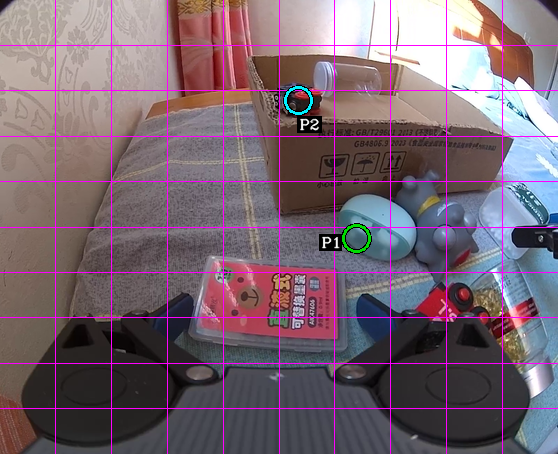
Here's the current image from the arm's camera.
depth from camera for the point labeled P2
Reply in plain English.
Judging by eye, the point labeled P2 is 25.8 cm from the camera.

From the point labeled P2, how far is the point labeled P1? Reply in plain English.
The Euclidean distance from the point labeled P2 to the point labeled P1 measures 17.5 cm.

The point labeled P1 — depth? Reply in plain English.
The z-distance from the camera to the point labeled P1 is 17.3 cm.

